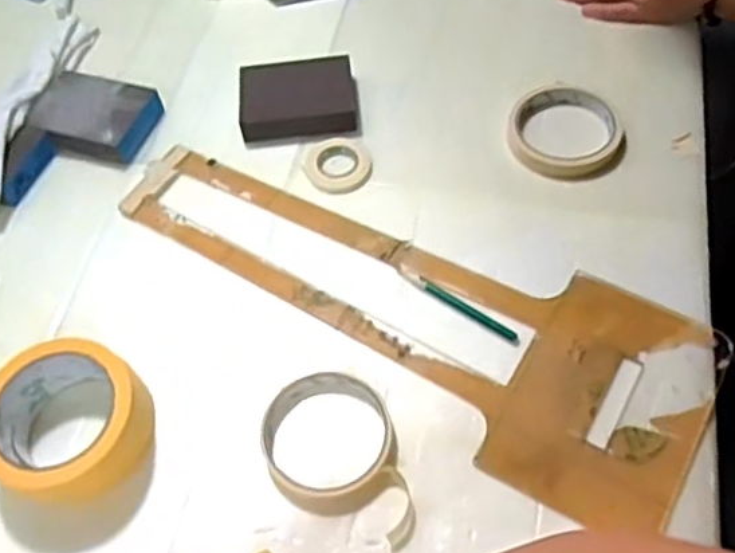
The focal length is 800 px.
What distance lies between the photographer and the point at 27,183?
66.5 centimetres

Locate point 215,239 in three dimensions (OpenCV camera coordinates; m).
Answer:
(-0.119, -0.029, 0.625)

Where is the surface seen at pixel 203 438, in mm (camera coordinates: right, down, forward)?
(-111, 110, 543)

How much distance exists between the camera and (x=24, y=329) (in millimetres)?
589

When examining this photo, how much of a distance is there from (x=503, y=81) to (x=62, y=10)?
43.9 centimetres

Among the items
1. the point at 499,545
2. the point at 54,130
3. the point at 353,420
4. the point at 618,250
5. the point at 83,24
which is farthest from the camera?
the point at 83,24

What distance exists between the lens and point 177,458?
21.16 inches

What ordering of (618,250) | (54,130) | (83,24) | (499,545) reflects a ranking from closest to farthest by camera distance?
(499,545) → (618,250) → (54,130) → (83,24)

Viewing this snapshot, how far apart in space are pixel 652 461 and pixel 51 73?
59.6 cm

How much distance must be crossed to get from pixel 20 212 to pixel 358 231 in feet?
0.92

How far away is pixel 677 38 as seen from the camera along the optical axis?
70.5 cm

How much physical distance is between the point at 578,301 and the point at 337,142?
0.24 meters

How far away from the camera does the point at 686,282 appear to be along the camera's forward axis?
0.58m

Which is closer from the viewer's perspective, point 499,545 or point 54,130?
point 499,545

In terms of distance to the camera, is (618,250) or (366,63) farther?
(366,63)

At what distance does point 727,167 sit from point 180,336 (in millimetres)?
1098

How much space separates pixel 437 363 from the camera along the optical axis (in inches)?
21.83

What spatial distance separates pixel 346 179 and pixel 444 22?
8.35 inches

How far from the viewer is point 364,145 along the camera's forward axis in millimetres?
667

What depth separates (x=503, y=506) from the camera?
0.50 metres

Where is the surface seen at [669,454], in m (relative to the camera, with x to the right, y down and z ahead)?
(0.194, 0.114, 0.511)

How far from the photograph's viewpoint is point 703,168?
2.076 feet
